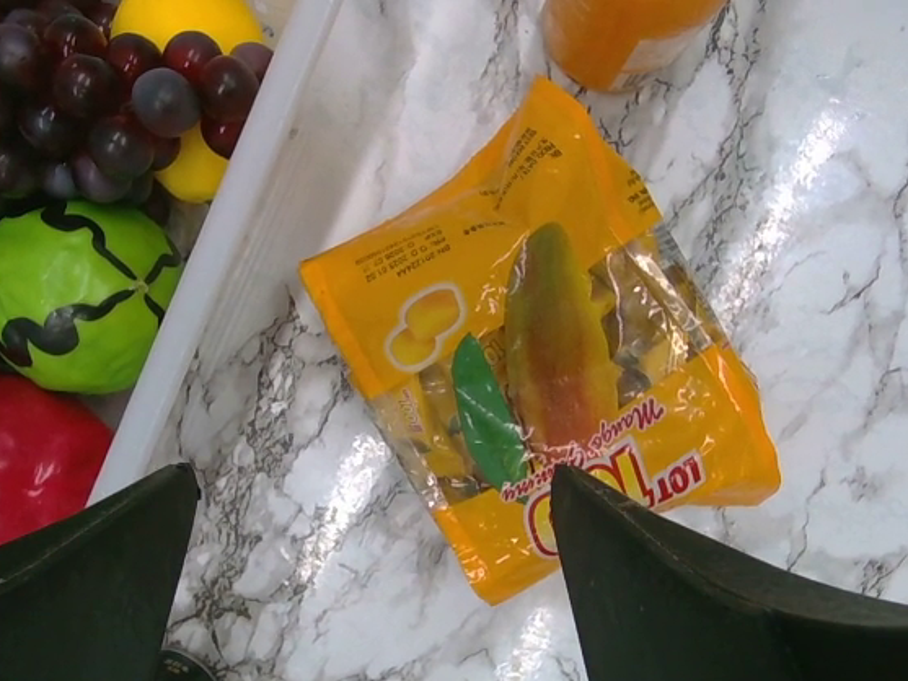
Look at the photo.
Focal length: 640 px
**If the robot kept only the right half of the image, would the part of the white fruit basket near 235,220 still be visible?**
no

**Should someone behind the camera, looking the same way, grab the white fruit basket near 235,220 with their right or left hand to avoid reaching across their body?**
left

